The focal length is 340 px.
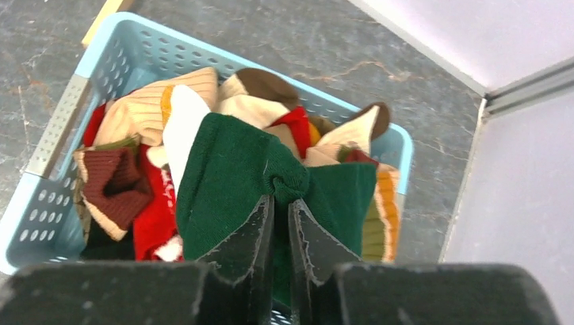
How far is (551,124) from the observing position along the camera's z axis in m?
0.428

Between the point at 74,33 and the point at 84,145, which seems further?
the point at 74,33

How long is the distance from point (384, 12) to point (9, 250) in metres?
0.480

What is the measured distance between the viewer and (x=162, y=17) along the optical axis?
0.369 meters

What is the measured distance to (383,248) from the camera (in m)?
0.288

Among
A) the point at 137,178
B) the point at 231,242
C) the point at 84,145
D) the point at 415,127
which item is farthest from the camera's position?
the point at 415,127

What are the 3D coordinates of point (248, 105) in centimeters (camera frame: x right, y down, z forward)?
(-3.4, -5.1, 30.7)

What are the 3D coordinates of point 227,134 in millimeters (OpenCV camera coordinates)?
(-30, -14, 171)

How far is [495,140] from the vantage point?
0.494m

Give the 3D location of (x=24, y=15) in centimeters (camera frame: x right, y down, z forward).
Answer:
(-25.3, -14.2, 32.6)

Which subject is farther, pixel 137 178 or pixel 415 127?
pixel 415 127

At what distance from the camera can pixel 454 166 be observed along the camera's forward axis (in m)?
0.461

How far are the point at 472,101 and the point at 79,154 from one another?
0.494m

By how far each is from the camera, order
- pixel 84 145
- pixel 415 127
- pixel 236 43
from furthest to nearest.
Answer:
1. pixel 415 127
2. pixel 236 43
3. pixel 84 145

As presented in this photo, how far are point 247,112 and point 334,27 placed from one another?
0.212 metres

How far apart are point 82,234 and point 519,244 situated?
44.9 centimetres

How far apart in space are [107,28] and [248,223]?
0.785 feet

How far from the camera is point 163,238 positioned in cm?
24.4

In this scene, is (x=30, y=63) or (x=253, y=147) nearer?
(x=253, y=147)

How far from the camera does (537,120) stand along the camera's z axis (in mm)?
449

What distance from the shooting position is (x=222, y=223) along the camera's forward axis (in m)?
0.163

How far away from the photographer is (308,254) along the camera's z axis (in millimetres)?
84

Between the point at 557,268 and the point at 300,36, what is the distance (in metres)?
0.372
